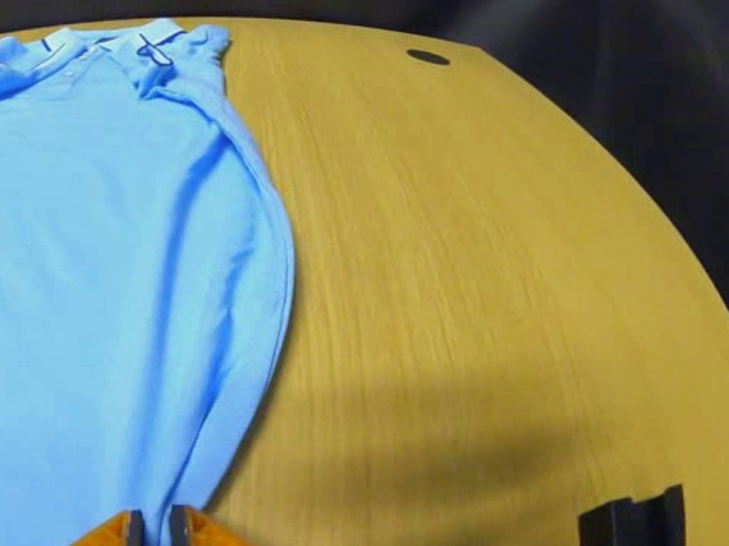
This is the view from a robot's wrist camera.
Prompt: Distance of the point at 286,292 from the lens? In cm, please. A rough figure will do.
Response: 20 centimetres

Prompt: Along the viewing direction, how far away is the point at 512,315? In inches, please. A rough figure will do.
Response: 9 inches

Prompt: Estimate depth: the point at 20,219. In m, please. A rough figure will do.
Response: 0.20 metres

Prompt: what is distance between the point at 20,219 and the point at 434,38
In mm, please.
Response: 681 millimetres

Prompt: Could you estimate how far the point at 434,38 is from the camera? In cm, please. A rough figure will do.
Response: 68 centimetres

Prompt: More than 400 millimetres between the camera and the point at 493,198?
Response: no

